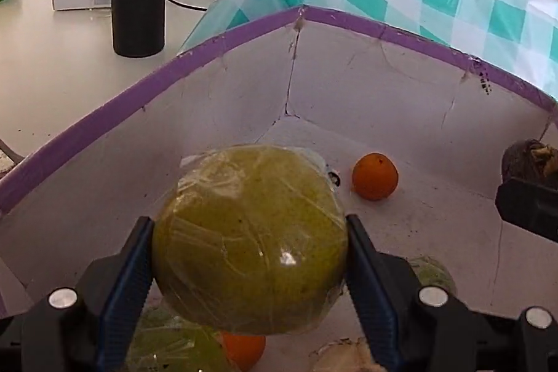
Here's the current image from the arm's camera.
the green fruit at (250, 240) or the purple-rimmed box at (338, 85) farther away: purple-rimmed box
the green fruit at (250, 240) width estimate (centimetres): 5.3
